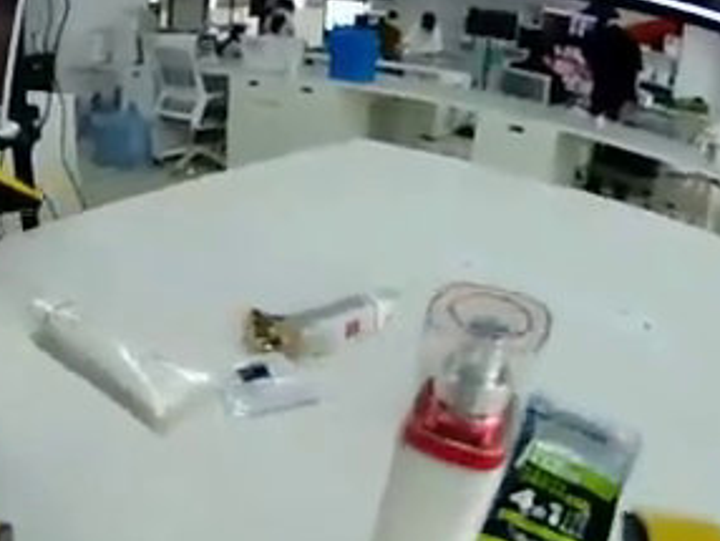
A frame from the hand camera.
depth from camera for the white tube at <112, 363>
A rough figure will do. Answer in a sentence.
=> I'd estimate 0.3 m.
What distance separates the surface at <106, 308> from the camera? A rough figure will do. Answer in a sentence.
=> The surface at <106, 308> sits about 0.4 m away.
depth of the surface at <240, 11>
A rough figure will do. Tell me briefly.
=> 5.1 m or so.
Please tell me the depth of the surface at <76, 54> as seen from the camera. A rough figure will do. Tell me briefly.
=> Around 3.8 m.
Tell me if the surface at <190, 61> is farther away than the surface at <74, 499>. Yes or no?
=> yes
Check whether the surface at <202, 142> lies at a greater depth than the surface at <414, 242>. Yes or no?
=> yes
